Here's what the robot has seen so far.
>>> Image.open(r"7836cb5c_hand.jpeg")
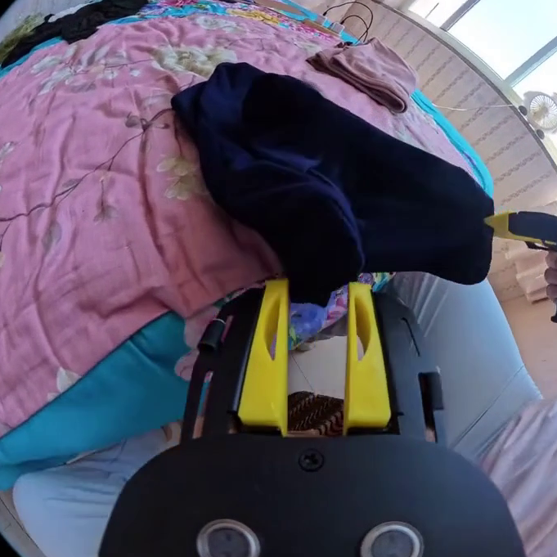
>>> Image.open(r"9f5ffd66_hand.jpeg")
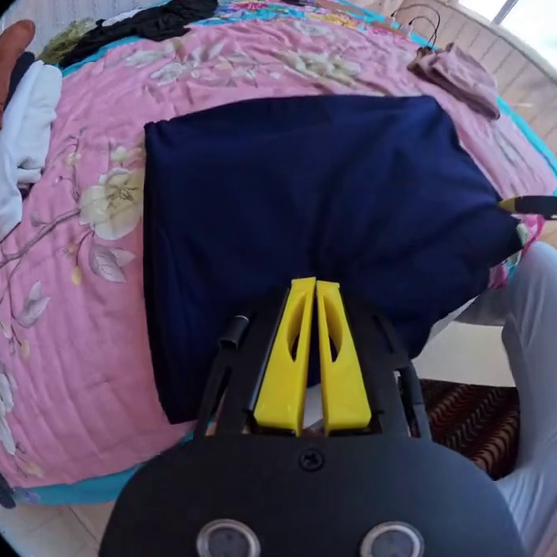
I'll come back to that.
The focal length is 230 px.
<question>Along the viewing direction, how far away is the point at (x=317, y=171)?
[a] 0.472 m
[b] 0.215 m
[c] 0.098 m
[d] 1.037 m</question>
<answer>b</answer>
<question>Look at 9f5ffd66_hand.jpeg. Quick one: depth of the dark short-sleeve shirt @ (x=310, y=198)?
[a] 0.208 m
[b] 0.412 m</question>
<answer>a</answer>
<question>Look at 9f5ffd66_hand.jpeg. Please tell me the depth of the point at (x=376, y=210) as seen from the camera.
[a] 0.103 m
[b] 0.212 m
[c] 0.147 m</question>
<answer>b</answer>
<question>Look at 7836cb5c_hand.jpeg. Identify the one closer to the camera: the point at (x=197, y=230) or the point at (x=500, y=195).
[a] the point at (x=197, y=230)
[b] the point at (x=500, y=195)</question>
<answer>a</answer>
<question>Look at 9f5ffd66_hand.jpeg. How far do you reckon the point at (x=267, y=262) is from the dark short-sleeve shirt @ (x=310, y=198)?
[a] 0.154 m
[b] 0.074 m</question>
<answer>b</answer>
